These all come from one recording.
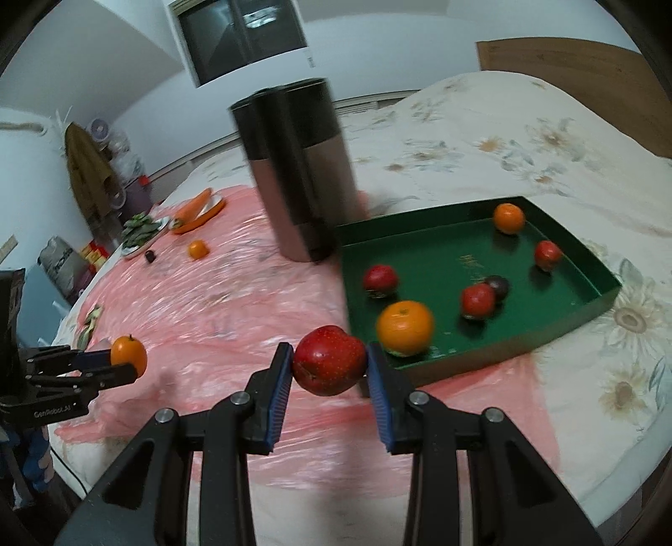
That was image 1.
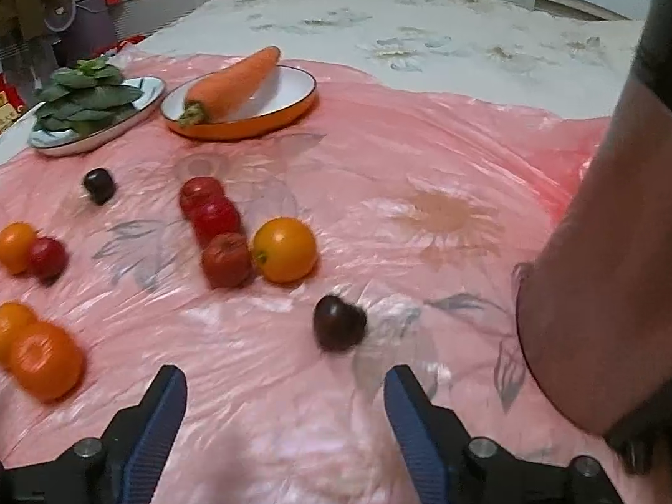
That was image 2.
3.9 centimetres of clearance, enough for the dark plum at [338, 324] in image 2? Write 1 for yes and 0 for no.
1

